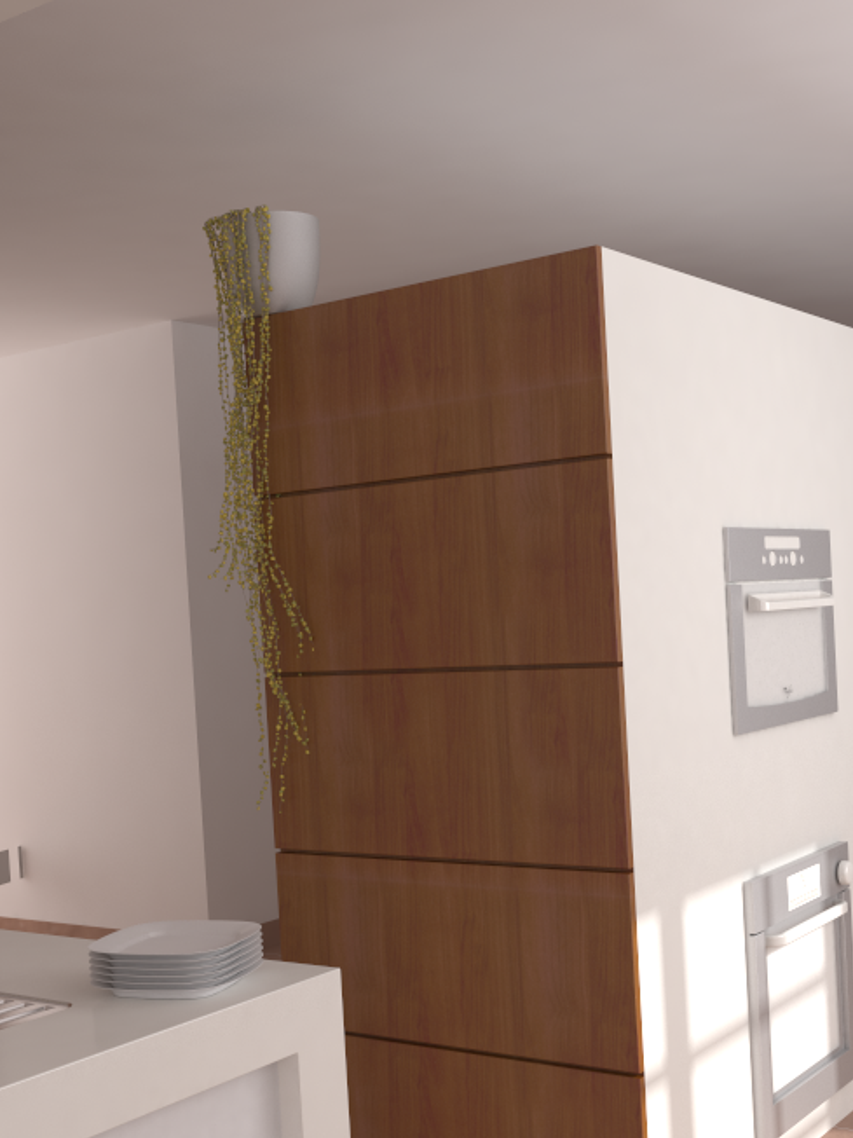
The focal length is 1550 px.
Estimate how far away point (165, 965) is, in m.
2.25
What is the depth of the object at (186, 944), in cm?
226.0
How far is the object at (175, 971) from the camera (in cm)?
226.1
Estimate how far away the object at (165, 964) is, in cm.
226.0
